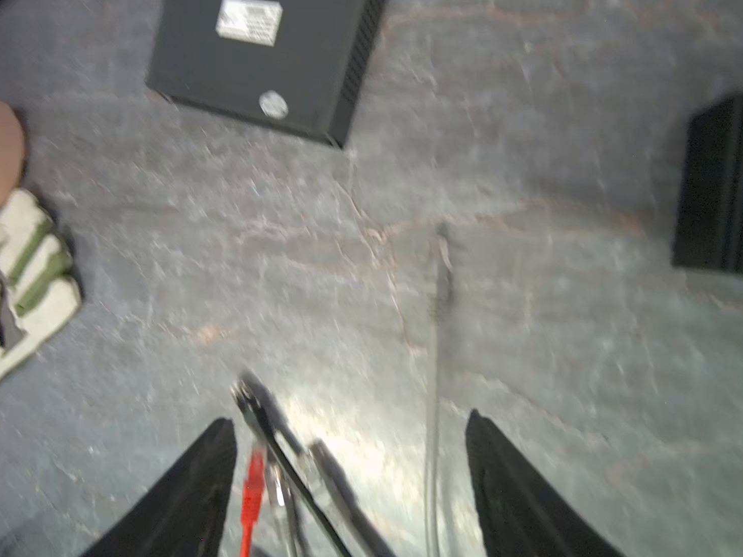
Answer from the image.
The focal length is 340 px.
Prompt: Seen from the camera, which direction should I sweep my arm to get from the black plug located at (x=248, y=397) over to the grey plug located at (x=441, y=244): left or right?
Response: right

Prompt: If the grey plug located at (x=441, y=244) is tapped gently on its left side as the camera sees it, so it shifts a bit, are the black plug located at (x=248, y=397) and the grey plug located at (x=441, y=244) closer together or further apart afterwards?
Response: further apart

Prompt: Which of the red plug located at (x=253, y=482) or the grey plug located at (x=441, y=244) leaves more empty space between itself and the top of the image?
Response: the red plug

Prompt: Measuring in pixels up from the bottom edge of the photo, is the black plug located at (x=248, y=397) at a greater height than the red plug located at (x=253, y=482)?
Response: yes

